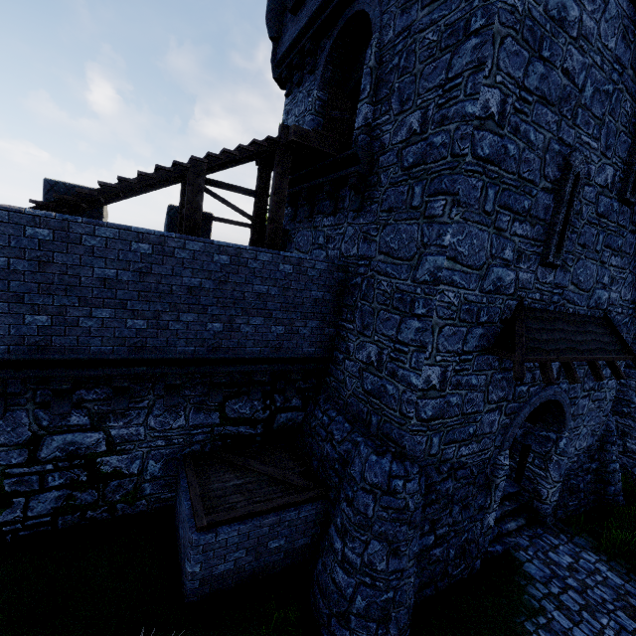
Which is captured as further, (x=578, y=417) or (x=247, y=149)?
(x=578, y=417)

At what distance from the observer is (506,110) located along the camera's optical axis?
5.62 m

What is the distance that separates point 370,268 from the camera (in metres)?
7.55

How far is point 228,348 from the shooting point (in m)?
7.31

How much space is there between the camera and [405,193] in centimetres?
665

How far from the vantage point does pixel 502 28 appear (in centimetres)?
527

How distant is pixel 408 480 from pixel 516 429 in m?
3.71

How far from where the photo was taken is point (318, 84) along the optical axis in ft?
33.8

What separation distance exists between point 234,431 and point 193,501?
2.10 meters

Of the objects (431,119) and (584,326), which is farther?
(584,326)

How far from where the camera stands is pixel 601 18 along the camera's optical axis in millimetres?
6352

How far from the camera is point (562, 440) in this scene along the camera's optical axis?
9438mm

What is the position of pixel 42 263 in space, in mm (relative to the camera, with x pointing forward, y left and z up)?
(5457, 4732, 929)

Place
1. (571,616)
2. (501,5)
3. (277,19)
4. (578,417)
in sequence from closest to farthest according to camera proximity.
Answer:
(501,5), (571,616), (578,417), (277,19)

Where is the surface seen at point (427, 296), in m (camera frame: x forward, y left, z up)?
(6.05, -2.09, 0.41)

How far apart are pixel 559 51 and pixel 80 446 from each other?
12.3 metres

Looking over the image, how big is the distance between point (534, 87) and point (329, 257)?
5.55 meters

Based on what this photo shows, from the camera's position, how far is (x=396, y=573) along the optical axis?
5.84 m

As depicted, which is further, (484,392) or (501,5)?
(484,392)

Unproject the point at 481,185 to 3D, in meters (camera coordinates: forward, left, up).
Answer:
(5.71, -2.94, 2.38)

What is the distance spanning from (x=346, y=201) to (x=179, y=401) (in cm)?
664

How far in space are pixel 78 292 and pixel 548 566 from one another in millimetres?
12428

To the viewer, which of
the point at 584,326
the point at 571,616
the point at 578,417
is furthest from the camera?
the point at 578,417
